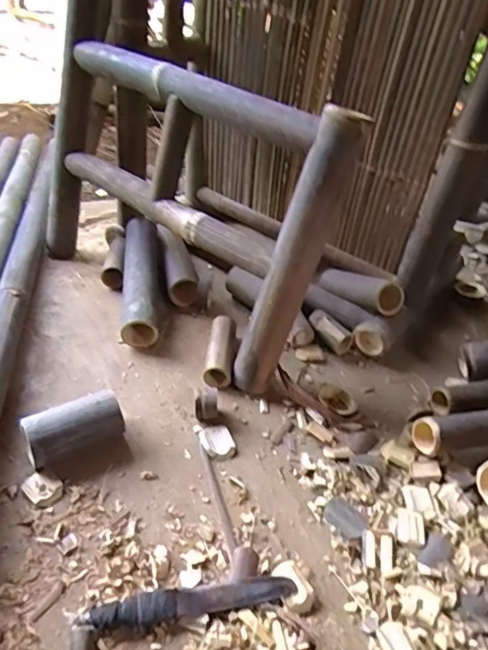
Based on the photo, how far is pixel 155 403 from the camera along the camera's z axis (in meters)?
0.90

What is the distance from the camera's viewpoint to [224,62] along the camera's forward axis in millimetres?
1116

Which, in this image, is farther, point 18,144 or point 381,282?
point 18,144

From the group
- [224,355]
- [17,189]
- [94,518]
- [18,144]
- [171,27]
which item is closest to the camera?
[94,518]

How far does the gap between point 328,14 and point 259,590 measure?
0.96 meters

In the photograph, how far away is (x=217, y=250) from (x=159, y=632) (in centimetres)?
57.6

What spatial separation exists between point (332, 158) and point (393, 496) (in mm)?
525

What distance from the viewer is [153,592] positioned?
65.1cm

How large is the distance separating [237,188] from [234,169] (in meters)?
0.05

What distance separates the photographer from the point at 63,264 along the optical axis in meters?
1.19

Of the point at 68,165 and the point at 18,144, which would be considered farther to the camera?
the point at 18,144

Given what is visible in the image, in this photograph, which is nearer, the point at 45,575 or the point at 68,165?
the point at 45,575

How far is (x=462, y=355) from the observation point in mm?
1004

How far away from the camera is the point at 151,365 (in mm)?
974

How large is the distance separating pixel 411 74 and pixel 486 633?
0.86 meters

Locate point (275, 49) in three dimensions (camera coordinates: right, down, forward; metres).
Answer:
(0.063, -0.548, 1.017)

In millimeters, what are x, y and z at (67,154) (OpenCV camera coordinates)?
(-367, -355, 1064)

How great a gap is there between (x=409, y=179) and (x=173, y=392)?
0.60 metres

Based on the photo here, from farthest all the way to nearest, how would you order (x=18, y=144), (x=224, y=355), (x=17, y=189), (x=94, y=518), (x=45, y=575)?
(x=18, y=144), (x=17, y=189), (x=224, y=355), (x=94, y=518), (x=45, y=575)

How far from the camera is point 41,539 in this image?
0.69m

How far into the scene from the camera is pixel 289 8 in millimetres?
964

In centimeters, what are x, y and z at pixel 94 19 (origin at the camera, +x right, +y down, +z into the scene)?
(-30.5, -62.4, 104.6)

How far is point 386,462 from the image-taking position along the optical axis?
0.85 meters
